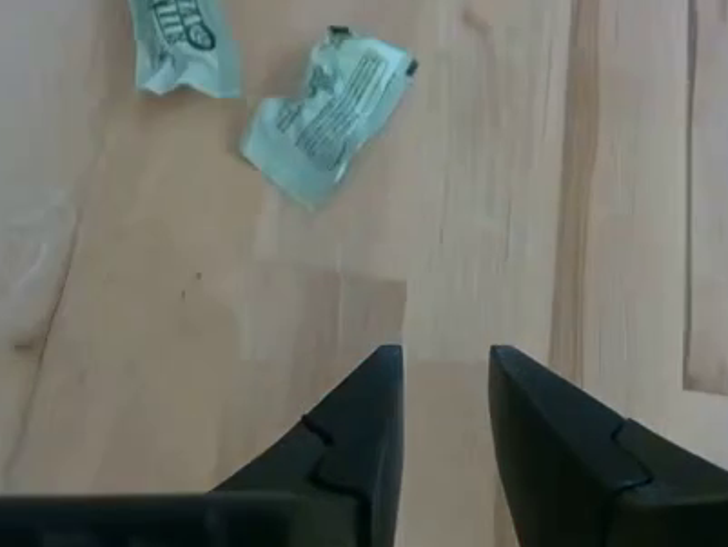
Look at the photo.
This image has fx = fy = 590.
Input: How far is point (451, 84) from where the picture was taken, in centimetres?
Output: That's 17.9 centimetres.
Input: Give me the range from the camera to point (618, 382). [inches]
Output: 6.6 inches, roughly.
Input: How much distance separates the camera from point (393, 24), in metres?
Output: It's 0.180 metres away.
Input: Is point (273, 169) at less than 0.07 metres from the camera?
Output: Nope
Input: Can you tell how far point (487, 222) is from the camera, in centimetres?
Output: The depth is 17.2 centimetres.
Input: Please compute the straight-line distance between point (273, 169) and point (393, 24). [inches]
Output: It's about 2.4 inches.
